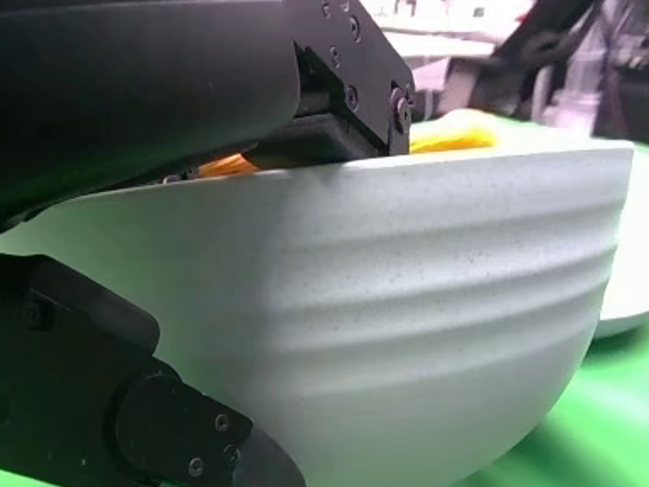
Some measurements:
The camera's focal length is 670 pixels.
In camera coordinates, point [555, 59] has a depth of 216 cm.
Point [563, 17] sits 207 cm from the camera.
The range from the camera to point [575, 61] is 279 cm.
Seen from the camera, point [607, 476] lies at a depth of 25 cm.
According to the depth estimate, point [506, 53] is 203 cm from the camera.
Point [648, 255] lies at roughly 44 cm from the camera.
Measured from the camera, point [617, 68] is 313 cm away.
